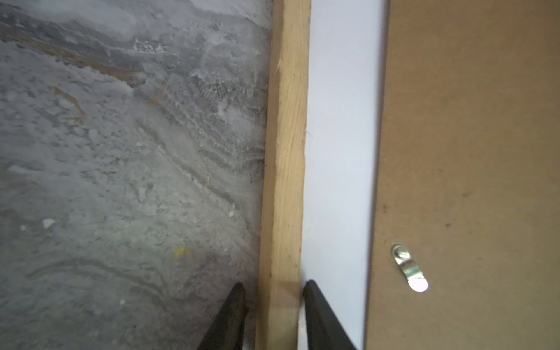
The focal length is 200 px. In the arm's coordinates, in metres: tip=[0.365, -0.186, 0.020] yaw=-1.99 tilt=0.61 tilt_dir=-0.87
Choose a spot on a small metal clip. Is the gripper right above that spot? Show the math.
Small metal clip: at (409, 268)
Where the gripper would land: (272, 294)
Gap right in the picture: about 0.074 m
Gap up in the picture: about 0.007 m
Picture right, in the arm's axes = (cos(yaw), sin(yaw)) = (cos(-1.99), sin(-1.99)) = (-0.407, -0.913)
Picture up, in the arm's axes = (-sin(yaw), cos(yaw)) = (0.913, -0.407)
Move = gap right * picture right + gap up * picture up = 0.074 * (-0.407, -0.913) + 0.007 * (0.913, -0.407) = (-0.024, -0.070) m
Goal = tip + move = (0.365, -0.186) + (-0.024, -0.070) = (0.341, -0.256) m
Length of the move = sqrt((-0.024)^2 + (-0.070)^2) = 0.074 m
Lined up (within 0.02 m)? 0.074 >= 0.02, so no
